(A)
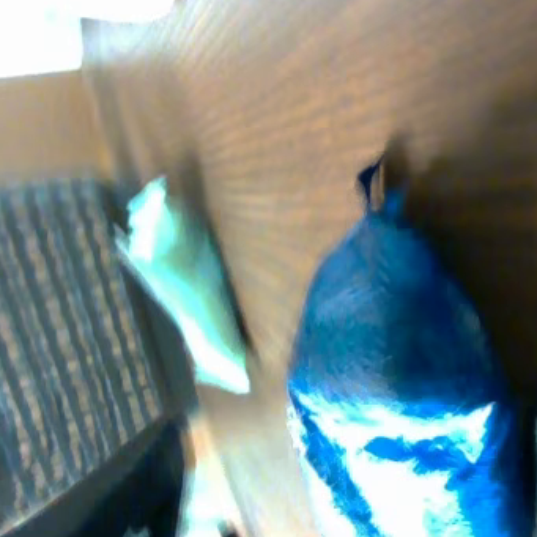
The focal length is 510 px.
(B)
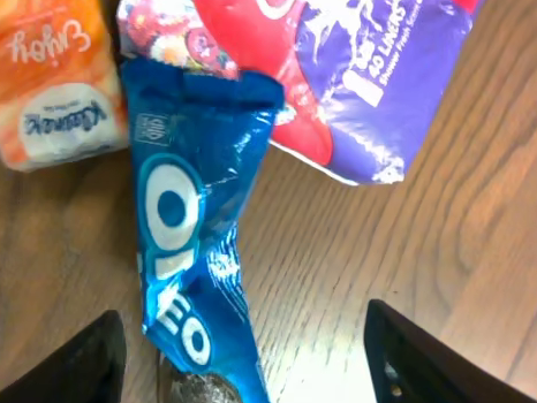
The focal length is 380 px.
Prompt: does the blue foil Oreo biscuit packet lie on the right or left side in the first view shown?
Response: Right.

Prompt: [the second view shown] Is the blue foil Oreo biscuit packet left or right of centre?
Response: Left.

